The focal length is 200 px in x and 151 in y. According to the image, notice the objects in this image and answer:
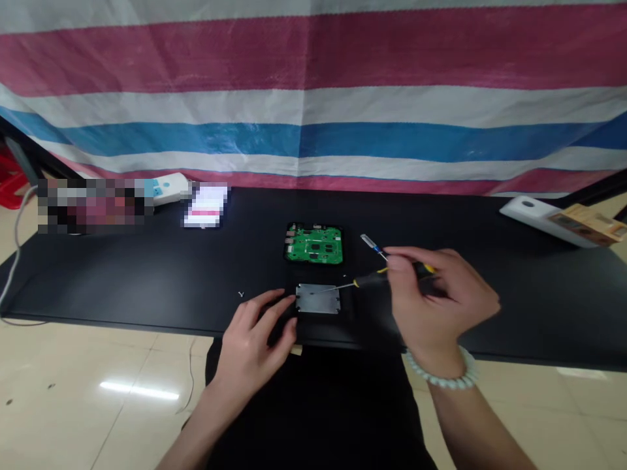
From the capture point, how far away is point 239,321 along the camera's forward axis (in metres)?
0.243

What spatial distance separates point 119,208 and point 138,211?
0.033 meters

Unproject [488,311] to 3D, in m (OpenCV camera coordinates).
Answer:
(0.132, 0.078, 0.186)

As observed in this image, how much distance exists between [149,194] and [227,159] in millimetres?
202

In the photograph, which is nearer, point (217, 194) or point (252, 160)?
point (252, 160)

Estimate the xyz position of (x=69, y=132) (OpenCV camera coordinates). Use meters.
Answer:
(-0.441, -0.248, 0.296)

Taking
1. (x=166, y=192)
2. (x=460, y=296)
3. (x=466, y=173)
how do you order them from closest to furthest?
(x=460, y=296)
(x=166, y=192)
(x=466, y=173)

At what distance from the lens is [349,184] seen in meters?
0.473

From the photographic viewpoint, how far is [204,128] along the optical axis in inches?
12.54

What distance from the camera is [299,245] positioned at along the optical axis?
1.206 feet

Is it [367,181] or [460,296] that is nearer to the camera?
[460,296]

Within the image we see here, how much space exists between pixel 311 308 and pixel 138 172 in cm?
53.8

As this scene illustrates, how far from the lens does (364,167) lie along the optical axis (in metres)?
0.426

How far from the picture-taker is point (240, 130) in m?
0.329

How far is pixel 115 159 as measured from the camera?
366 mm

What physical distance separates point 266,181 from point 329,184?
0.144 meters

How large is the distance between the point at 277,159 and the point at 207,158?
14.6cm

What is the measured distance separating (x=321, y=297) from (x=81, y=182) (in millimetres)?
534

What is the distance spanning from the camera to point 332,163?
419mm

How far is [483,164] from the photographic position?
431 mm

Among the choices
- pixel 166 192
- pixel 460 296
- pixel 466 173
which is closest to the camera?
pixel 460 296

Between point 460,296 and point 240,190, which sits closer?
point 460,296

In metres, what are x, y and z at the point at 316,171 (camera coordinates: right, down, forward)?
(0.004, -0.177, 0.437)
